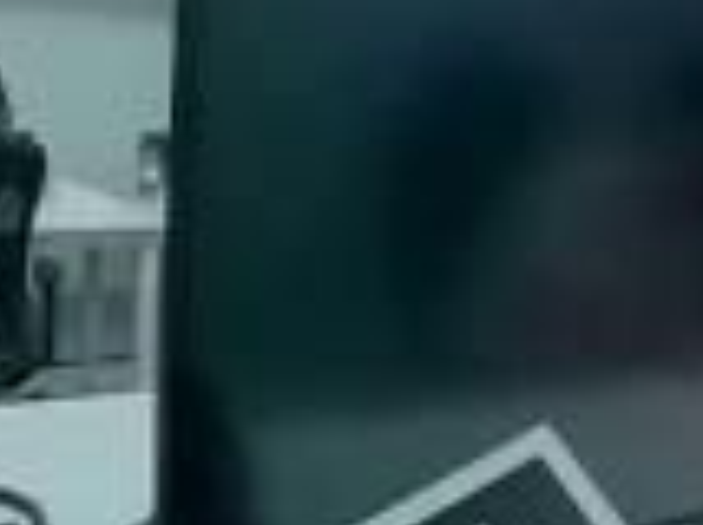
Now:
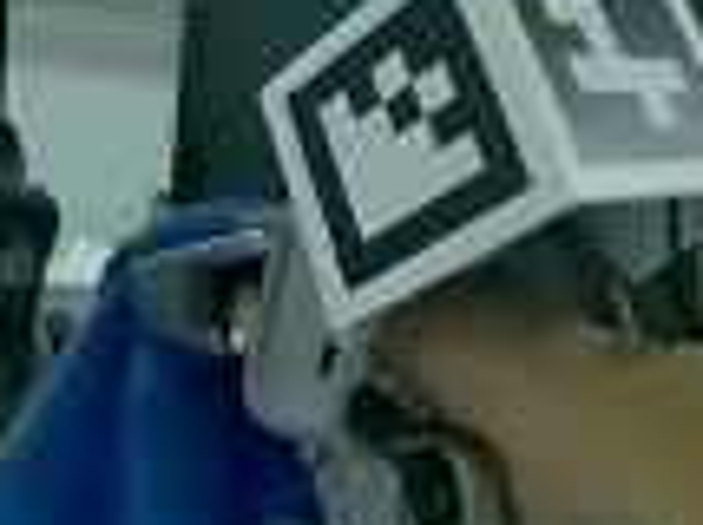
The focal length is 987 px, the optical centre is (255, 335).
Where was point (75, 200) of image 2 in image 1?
[61, 144]
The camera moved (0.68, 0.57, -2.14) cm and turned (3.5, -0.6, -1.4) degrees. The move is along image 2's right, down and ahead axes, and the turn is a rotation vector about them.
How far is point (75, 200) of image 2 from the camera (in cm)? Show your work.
In image 1: (61, 144)
Lens distortion: small
Corrected for the turn = (61, 144) rotated by (-3.5, 0.6, 1.4) degrees = (78, 202)
Shift in x = 78 - 75 = 3 px, too small to triangulate
Depth by eye ≈ 371.5 cm
